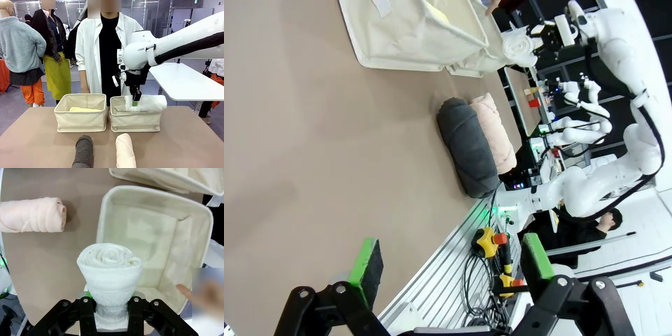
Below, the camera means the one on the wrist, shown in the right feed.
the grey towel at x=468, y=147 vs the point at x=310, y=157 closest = point at x=310, y=157
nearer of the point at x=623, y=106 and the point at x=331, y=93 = point at x=331, y=93
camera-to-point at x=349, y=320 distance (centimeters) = 8
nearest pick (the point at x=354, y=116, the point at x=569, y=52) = point at x=354, y=116
